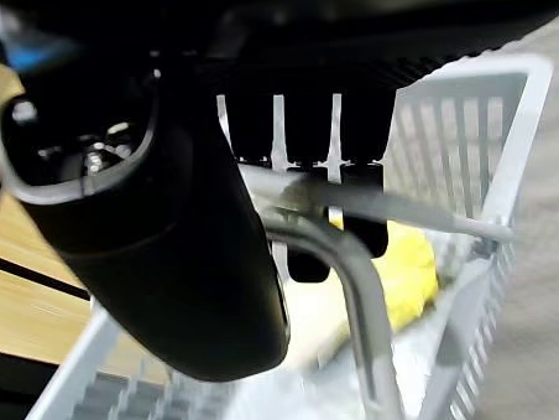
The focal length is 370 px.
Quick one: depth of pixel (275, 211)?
Approximately 0.094 m.
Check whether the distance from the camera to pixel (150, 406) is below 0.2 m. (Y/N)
N.
